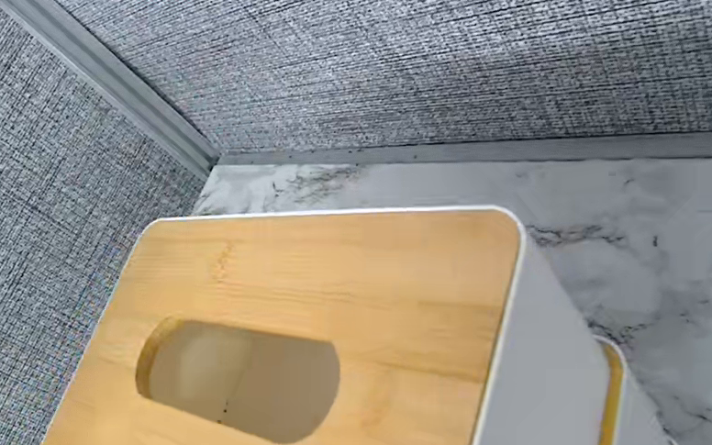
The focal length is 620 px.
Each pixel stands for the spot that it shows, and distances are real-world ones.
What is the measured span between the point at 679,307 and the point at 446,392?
12.85 inches

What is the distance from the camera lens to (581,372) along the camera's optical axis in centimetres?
21.7

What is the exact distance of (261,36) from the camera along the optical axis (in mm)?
645

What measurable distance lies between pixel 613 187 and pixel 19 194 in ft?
2.230

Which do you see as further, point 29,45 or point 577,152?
point 29,45

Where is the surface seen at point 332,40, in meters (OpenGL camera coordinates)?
(-0.027, 0.161, -0.601)

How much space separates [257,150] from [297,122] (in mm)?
124

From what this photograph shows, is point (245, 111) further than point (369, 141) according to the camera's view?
Yes

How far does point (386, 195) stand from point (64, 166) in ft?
1.470

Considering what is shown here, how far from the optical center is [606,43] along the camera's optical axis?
46.7cm

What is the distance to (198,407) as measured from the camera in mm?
238

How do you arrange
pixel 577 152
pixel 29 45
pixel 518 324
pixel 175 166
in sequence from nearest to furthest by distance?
pixel 518 324 < pixel 577 152 < pixel 29 45 < pixel 175 166

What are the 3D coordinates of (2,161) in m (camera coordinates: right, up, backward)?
(-0.449, 0.072, -0.737)

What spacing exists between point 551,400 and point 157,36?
0.666 m

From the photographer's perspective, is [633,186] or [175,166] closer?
[633,186]

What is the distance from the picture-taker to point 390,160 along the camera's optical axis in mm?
681

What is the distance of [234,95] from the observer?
76.8cm

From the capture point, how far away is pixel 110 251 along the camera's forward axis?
0.845m

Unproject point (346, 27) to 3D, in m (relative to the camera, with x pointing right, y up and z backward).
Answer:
(-0.013, 0.166, -0.579)

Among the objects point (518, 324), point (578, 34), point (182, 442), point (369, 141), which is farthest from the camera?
point (369, 141)

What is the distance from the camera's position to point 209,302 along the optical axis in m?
0.255

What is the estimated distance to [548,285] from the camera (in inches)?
7.72

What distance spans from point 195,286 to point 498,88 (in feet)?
1.204
